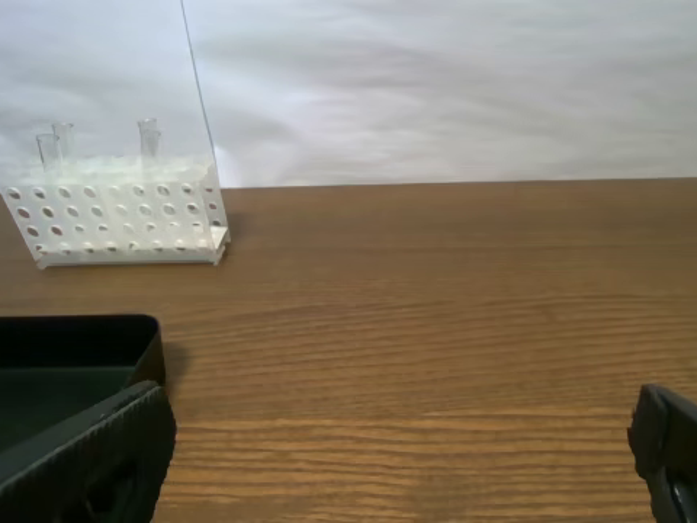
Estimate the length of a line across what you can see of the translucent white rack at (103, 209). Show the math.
Actual span ~ 19.1 cm
Edges: (3, 196), (220, 191)
Span in the image = sqrt((220 - 3)**2 + (196 - 191)**2) = 217 px
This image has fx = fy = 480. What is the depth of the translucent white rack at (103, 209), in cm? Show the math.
Distance = focal length * actual span / span in the image = 480 * 19.1 / 217 = 42.2 cm
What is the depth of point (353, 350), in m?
0.362
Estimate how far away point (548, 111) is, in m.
0.588
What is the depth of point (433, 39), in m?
0.541
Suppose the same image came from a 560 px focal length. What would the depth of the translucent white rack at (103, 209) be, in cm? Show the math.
Distance = focal length * actual span / span in the image = 560 * 19.1 / 217 = 49.3 cm
